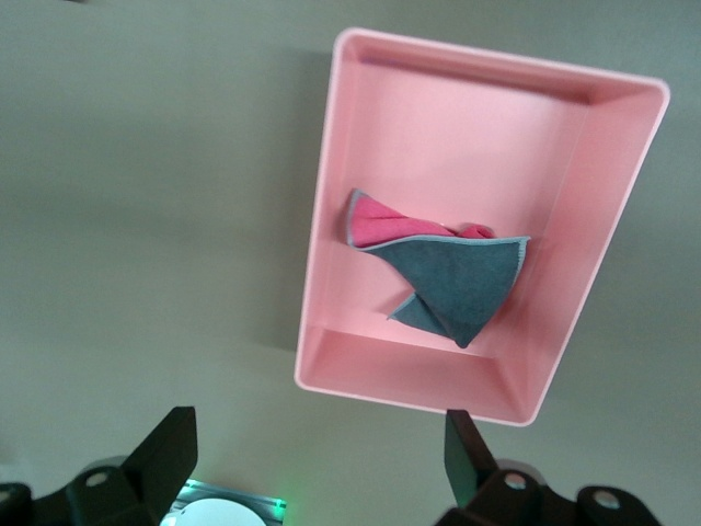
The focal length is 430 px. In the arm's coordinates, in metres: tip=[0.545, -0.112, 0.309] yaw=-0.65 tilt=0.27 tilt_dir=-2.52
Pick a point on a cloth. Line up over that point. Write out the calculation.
Cloth: at (444, 279)
Going straight down, the gripper lands at: (362, 219)
Gap right in the picture ≈ 0.085 m
Gap up in the picture ≈ -0.059 m
Picture right, in the arm's axes = (cos(yaw), sin(yaw)) = (cos(-0.65), sin(-0.65)) = (0.796, -0.605)
Picture up, in the arm's axes = (-sin(yaw), cos(yaw)) = (0.605, 0.796)
Move = gap right · picture right + gap up · picture up = 0.085 · (0.796, -0.605) + (-0.059) · (0.605, 0.796) = (0.032, -0.098) m
Target = tip + move = (0.545, -0.112) + (0.032, -0.098) = (0.577, -0.210) m
Length of the move = √(0.032² + (-0.098)²) = 0.103 m
Lined up to begin with (within 0.02 m)? 0.103 ≥ 0.02, so no
